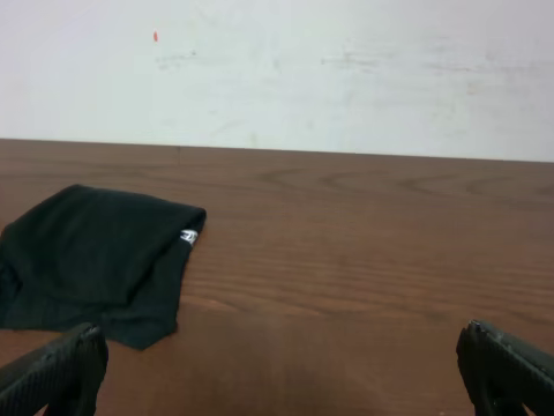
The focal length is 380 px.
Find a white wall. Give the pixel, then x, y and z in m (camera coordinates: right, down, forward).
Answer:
(316, 69), at (0.057, -0.198, 0.536)

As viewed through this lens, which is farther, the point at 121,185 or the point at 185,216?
the point at 121,185

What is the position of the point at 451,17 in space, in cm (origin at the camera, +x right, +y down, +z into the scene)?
(23.4, -25.5, 49.3)

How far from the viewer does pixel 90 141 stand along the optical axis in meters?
0.616

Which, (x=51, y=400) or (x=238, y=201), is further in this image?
(x=238, y=201)

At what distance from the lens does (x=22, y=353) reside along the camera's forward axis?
0.279m

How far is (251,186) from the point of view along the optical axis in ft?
1.664

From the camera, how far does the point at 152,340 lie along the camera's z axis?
0.948ft

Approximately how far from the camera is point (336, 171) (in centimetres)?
55.3

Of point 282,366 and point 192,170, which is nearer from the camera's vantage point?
point 282,366

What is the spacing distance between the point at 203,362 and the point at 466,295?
0.788 feet

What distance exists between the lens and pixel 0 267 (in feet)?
1.075

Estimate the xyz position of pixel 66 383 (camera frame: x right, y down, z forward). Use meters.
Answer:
(-0.044, 0.037, 0.079)

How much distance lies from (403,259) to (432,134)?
0.284 metres

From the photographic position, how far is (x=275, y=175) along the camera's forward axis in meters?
0.536

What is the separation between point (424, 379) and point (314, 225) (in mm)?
205

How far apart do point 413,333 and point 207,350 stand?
0.166 metres

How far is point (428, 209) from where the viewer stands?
1.539 ft
